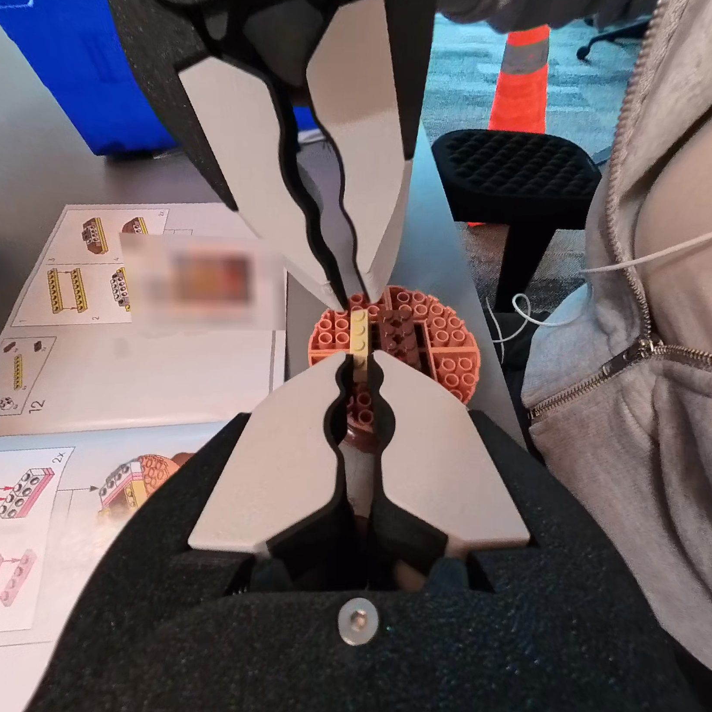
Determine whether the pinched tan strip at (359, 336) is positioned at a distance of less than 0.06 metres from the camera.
no
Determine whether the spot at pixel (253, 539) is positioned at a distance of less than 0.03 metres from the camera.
no
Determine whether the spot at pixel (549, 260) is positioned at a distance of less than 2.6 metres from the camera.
yes
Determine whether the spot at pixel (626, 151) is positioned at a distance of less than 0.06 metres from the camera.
no
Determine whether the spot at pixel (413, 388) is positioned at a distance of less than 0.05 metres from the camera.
no
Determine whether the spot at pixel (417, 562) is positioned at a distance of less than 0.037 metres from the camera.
no
